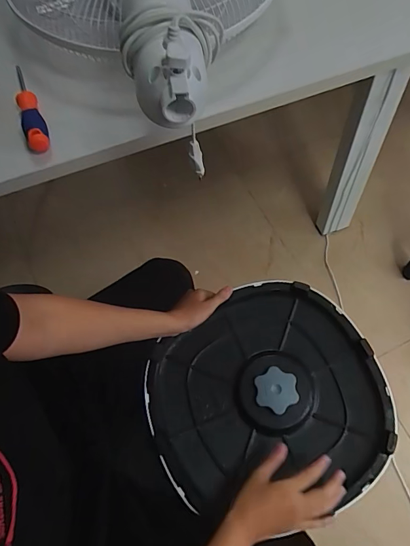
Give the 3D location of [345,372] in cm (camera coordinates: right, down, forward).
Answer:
(24.8, 17.7, 70.1)

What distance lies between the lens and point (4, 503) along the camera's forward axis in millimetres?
406

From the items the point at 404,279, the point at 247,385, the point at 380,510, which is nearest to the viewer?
the point at 247,385

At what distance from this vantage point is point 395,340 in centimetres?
127.0

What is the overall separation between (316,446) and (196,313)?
0.301 meters

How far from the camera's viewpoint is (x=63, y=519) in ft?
1.643

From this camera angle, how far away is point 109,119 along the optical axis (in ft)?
1.985

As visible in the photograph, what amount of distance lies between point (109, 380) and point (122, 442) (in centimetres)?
10.0

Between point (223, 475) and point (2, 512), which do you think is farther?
point (223, 475)

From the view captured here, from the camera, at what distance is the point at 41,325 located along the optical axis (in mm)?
491

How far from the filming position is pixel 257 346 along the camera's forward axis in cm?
73.7

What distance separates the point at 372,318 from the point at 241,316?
0.746 metres

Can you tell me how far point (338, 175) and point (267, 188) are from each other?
241 millimetres

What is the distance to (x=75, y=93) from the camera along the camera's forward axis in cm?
61.4

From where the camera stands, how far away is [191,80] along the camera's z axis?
0.375 m

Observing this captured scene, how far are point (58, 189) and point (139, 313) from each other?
92.8 centimetres

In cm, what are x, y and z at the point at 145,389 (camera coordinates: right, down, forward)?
(-10.6, 20.5, 70.1)

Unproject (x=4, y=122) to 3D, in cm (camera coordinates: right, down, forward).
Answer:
(-29.3, -22.0, 58.2)

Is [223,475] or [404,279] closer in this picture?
[223,475]

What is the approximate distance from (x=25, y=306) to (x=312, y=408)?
49.6 centimetres

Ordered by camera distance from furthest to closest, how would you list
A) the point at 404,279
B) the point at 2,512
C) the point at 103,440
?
the point at 404,279 > the point at 103,440 > the point at 2,512

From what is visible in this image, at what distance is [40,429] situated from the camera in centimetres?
53.4

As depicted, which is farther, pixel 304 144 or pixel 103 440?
pixel 304 144
